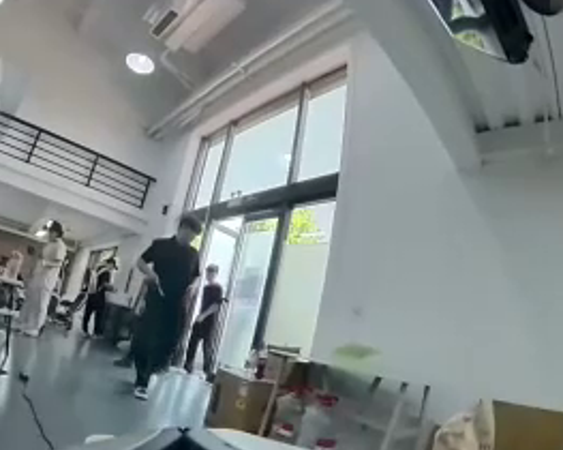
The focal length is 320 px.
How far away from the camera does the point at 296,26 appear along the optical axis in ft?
14.85

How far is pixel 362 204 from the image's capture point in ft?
10.58

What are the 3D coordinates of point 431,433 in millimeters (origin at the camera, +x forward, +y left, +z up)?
(1983, -1126, -1390)

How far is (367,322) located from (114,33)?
692.3 cm

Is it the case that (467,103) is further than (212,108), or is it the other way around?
(212,108)

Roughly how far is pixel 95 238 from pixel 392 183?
6.42m

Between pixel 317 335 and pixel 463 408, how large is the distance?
136.5 cm

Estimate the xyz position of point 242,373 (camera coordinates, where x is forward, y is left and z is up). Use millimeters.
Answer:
(2483, 279, -1229)

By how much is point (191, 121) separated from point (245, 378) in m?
5.77

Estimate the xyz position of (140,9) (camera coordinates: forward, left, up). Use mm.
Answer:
(5191, 2373, 4156)

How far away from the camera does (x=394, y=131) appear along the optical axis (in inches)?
129.97

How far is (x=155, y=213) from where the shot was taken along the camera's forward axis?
6.44 meters

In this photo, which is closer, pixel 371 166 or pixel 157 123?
pixel 371 166

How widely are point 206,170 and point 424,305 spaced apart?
5.03 m

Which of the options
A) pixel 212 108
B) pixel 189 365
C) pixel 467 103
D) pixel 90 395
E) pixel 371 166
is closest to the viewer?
pixel 90 395

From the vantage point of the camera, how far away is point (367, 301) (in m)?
2.82

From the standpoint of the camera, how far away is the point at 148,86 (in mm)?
6709

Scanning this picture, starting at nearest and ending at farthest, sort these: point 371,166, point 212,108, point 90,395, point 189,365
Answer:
1. point 90,395
2. point 371,166
3. point 189,365
4. point 212,108

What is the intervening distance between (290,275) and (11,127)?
5.86 meters

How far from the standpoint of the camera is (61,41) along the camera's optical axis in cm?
545.2

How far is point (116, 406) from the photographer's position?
200.9cm

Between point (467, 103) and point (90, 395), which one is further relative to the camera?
point (467, 103)

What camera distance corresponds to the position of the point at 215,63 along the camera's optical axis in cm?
600.0
